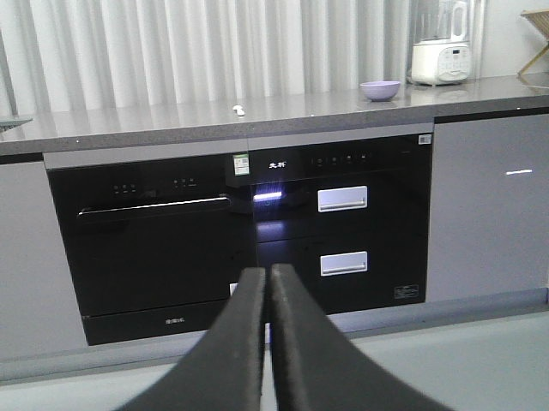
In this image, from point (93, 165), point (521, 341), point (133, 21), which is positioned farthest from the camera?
point (133, 21)

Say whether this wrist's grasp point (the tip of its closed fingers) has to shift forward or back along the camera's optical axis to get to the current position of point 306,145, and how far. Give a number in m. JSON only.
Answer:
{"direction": "forward", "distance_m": 1.165}

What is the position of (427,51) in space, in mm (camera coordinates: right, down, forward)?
(643, -535, 1696)

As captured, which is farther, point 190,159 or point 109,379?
point 109,379

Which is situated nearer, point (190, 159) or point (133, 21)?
point (190, 159)

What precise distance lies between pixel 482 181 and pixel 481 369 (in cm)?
59.7

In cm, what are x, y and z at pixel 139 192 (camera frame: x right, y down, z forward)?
(-37.4, 1.7, 126.8)

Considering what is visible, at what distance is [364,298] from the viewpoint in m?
1.487

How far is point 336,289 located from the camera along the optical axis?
4.797 ft

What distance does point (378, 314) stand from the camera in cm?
152.2

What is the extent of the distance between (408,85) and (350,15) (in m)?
0.379

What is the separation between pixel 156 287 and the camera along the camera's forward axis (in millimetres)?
1369

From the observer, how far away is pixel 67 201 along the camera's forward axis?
1.246m

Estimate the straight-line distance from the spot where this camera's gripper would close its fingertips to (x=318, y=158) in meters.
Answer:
1.201

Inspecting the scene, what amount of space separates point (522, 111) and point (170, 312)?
129.1 cm

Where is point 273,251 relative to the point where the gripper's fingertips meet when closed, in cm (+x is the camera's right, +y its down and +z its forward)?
(2.7, 18.1, 126.5)

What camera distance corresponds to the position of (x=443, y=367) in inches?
53.77

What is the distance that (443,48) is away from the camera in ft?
5.418

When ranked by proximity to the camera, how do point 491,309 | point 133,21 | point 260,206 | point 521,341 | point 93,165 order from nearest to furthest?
point 93,165, point 260,206, point 521,341, point 491,309, point 133,21

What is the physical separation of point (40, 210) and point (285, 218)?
72.3cm

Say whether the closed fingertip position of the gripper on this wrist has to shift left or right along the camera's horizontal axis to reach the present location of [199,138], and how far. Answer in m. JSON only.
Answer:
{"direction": "left", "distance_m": 0.190}

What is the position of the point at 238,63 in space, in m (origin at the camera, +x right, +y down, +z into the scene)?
(-0.112, -0.514, 1.778)

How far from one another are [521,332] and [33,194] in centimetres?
165.7

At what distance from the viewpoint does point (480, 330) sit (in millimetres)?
1525

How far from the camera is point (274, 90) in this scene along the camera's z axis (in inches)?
73.01

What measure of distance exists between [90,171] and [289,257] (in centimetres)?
66.7

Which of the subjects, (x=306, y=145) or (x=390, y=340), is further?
(x=390, y=340)
